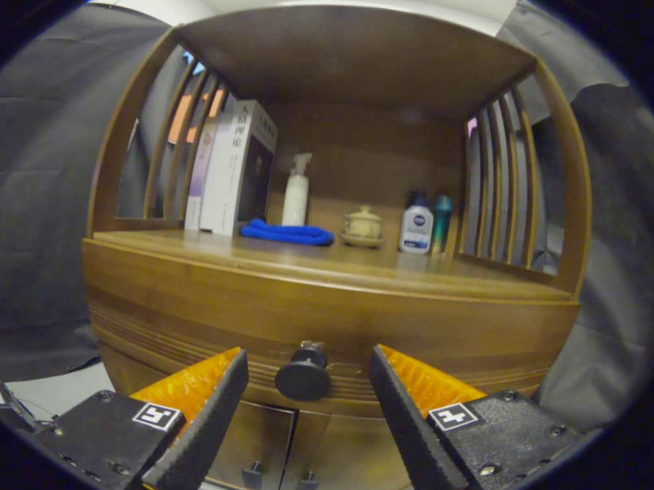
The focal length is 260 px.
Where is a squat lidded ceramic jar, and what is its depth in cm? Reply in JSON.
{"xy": [362, 223], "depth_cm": 44.6}
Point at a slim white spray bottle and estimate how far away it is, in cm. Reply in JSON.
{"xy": [296, 191], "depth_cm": 48.1}
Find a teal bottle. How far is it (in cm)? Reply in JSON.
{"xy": [441, 221], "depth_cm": 48.7}
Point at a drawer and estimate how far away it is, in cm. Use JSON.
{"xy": [242, 310], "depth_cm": 18.9}
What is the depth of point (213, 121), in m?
0.380
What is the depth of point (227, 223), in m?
0.384
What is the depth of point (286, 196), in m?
0.493
